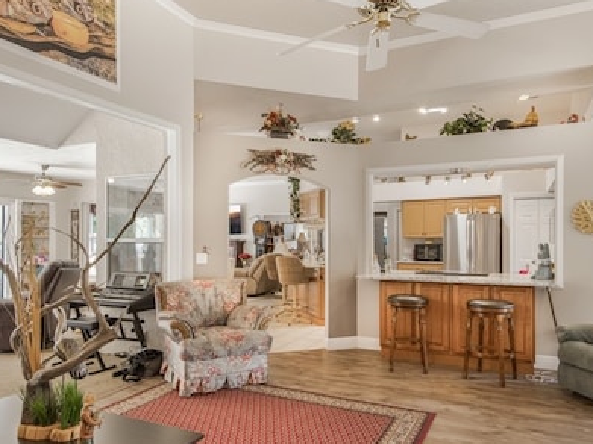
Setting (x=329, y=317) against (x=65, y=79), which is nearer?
(x=65, y=79)

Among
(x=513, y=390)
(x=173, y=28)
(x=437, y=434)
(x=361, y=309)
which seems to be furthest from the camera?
(x=361, y=309)

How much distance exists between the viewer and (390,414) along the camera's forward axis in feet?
11.2

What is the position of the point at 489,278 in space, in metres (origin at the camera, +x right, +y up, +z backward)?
(2.15, -0.63, -5.00)

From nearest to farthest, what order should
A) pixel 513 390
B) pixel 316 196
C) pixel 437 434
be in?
pixel 437 434 → pixel 513 390 → pixel 316 196

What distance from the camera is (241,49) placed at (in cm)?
527

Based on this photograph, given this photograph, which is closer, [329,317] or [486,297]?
[486,297]

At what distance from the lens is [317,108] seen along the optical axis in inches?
235

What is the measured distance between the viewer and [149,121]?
14.5ft

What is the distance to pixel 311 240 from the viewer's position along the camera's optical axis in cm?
976

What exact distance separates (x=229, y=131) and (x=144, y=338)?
11.2ft

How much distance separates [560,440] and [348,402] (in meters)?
1.53

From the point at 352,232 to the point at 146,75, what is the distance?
2952 millimetres

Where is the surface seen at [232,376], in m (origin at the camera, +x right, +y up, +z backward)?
(-0.57, -1.39, -3.99)

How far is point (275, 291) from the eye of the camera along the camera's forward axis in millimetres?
10598

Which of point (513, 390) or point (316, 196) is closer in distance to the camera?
point (513, 390)

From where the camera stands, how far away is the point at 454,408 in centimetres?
356

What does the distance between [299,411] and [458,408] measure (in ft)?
4.22

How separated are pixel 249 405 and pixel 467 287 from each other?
2.62 meters

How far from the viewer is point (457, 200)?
8.10 m

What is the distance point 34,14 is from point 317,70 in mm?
3165

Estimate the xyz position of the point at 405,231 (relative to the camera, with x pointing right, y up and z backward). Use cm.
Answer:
(208, -19, -858)

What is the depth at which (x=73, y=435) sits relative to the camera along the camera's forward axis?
1.83 m
